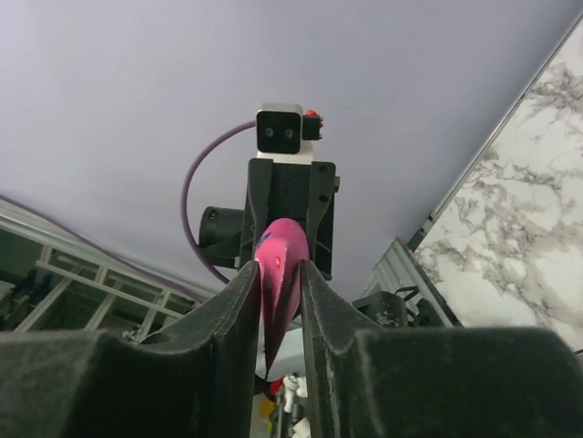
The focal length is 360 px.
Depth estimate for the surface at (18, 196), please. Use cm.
Somewhere near 69.8 centimeters.

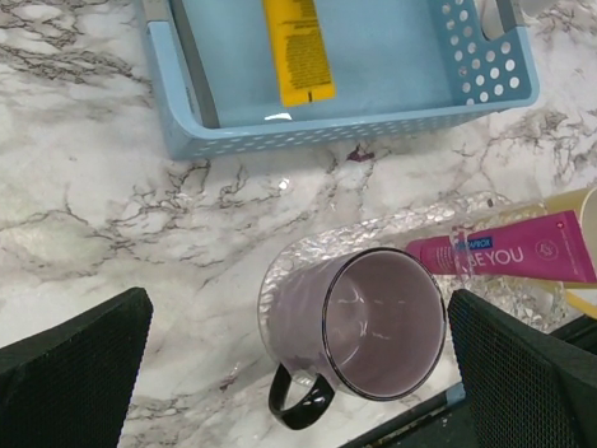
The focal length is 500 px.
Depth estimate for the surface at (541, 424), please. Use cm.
Somewhere near 8.6 centimeters.

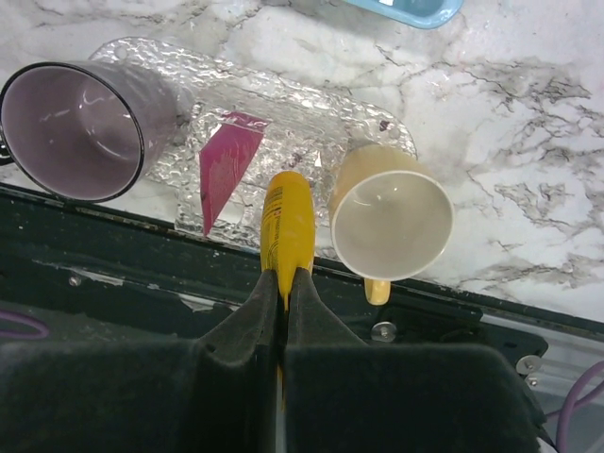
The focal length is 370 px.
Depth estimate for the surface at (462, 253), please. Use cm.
Somewhere near 37.2 centimeters.

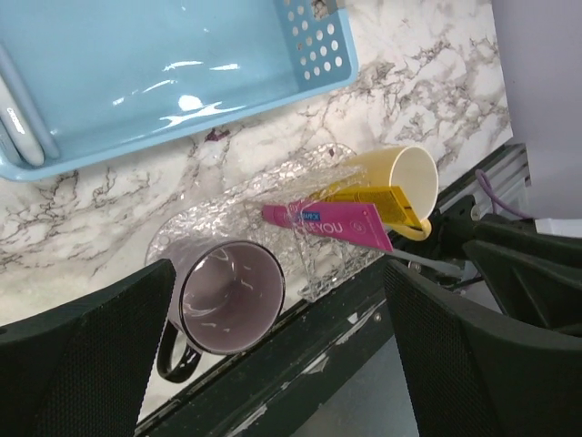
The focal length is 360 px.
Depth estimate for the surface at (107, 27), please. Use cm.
Somewhere near 28.9 centimeters.

